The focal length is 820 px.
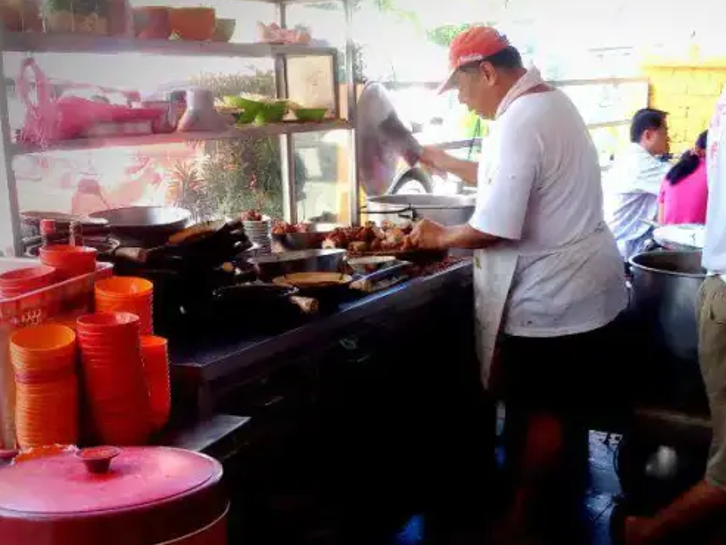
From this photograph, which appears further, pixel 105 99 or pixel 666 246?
pixel 666 246

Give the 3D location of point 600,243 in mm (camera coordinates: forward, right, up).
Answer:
(2939, 855, 104)

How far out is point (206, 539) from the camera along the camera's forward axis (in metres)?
1.23

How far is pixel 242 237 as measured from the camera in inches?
101

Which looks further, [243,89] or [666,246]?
[243,89]

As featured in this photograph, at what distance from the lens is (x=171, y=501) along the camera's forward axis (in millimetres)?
1173

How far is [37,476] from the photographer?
4.04 feet

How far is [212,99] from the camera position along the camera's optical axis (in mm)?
2988

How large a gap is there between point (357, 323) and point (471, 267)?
0.92 meters

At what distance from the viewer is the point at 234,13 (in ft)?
11.2

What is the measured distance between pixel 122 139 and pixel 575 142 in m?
1.53

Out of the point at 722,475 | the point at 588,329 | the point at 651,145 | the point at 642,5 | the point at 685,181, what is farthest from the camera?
the point at 642,5

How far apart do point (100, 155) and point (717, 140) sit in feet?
8.02

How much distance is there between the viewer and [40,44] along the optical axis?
7.97 ft

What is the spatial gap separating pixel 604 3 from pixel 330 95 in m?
6.96

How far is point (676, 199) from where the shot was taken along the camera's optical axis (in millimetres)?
4684

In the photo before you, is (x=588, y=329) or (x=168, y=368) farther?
(x=588, y=329)

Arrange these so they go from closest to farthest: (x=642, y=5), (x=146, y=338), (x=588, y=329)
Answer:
(x=146, y=338), (x=588, y=329), (x=642, y=5)

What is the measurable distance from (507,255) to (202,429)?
1.43 m

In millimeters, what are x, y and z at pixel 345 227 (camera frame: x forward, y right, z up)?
(3464, -75, 191)

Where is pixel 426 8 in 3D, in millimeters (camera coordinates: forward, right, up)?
(7283, 566, 2365)

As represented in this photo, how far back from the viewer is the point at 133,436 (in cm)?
178

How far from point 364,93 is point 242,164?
1487mm
